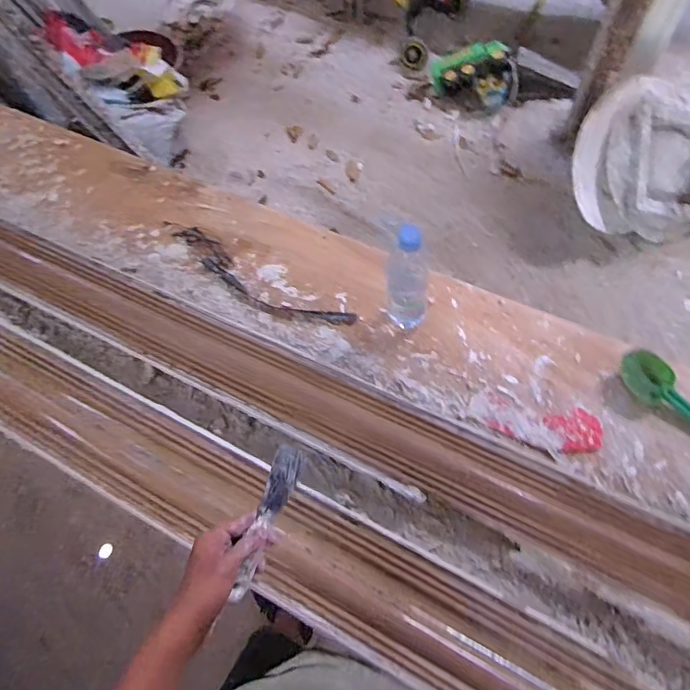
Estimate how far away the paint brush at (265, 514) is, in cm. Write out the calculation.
Edge pixels: (289, 445), (237, 602)
True span parallel to the image plane: about 18.7 cm
Apparent span = sqrt((289 - 237)^2 + (602 - 445)^2) = 165 px
Focal length: about 510 px
Depth = focal length * true span / apparent span = 510 * 18.7 / 165 = 57.8 cm
